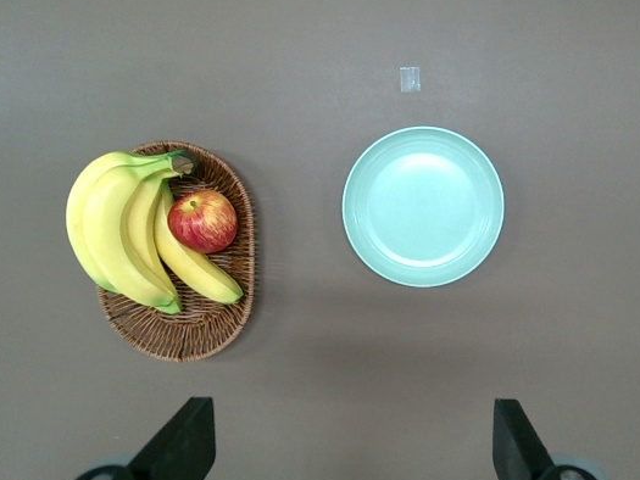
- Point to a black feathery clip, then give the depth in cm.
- not in the image
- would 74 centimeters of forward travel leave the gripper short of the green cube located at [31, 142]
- not in view
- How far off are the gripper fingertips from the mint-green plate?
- approximately 45 centimeters
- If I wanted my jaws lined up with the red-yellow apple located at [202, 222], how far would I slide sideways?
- 20 centimeters left
